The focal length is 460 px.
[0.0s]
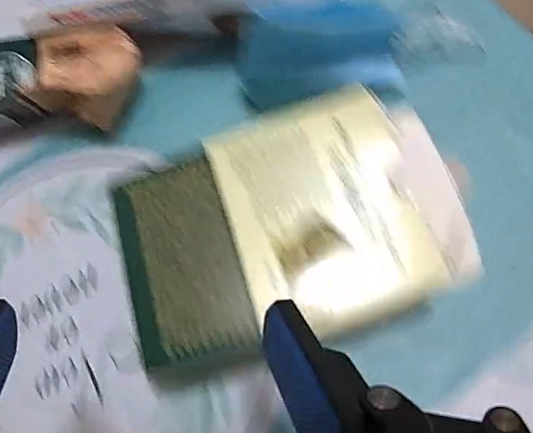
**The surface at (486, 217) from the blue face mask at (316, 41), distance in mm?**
approx. 112 millimeters

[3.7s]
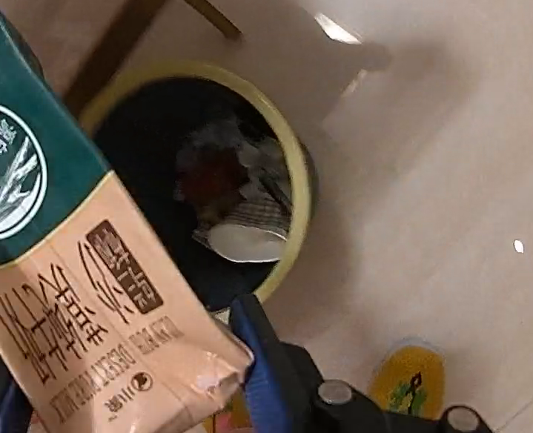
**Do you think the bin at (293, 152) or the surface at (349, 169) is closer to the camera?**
the bin at (293, 152)

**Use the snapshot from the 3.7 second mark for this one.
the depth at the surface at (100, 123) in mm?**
approx. 397 millimeters

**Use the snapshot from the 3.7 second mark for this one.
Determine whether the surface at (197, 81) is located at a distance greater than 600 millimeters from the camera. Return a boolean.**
false

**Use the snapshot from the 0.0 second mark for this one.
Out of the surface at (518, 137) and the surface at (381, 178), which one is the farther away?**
the surface at (518, 137)

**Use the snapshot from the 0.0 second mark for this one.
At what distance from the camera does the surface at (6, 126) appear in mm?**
approx. 234 millimeters

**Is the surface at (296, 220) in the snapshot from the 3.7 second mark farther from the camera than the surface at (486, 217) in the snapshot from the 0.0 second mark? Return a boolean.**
true

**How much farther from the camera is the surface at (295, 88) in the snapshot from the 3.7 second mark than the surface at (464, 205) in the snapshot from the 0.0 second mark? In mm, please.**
387 millimeters

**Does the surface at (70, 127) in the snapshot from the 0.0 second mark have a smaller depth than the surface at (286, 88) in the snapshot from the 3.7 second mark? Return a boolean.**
true

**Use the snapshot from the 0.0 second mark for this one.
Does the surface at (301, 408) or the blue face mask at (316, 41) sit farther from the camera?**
the blue face mask at (316, 41)

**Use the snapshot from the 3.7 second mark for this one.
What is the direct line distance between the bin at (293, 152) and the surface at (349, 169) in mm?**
approx. 245 millimeters

